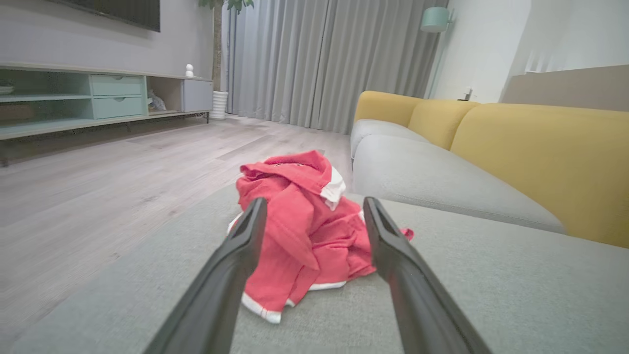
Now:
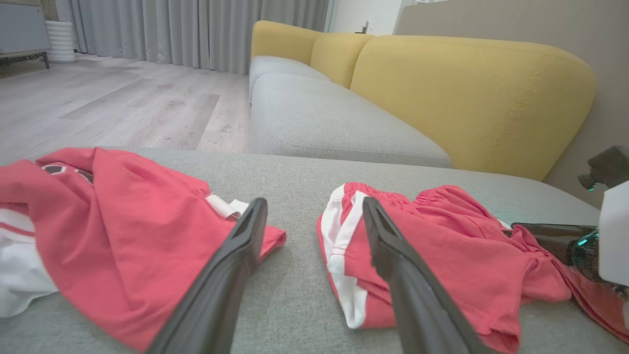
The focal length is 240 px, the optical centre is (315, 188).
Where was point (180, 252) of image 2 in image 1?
[357, 240]
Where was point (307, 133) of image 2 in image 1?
[412, 187]
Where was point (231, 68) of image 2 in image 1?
[335, 128]
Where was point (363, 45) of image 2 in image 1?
[466, 111]
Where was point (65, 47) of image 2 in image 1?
[220, 109]
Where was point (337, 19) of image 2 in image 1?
[439, 87]
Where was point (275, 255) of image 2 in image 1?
hidden
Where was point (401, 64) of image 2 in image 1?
[507, 130]
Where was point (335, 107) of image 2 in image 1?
[437, 167]
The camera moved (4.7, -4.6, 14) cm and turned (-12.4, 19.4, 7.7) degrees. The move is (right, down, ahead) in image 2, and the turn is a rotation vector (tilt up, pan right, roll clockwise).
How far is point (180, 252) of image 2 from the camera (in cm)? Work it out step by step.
Same point in image 1: (357, 240)
Lens distortion: small
Corrected for the turn = (357, 240) rotated by (12.4, -19.4, -7.7) degrees = (278, 186)
Disparity in x = 278 - 180 = 98 px
Pixels from centre = 278 - 315 = -37 px
Depth = (focal length × move right - pixels from centre × move ahead) / disparity = (240 × 4.7 - (-37) × 14) / 98 = (1128 - (-518)) / 98 = 1646 / 98 = 16.8 cm
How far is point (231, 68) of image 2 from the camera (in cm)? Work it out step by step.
Same point in image 1: (335, 128)
Lens distortion: small
Corrected for the turn = (335, 128) rotated by (12.4, -19.4, -7.7) degrees = (237, 68)
Disparity in x = 237 - 231 = 6 px, too small to triangulate
Depth ≈ 323.0 cm
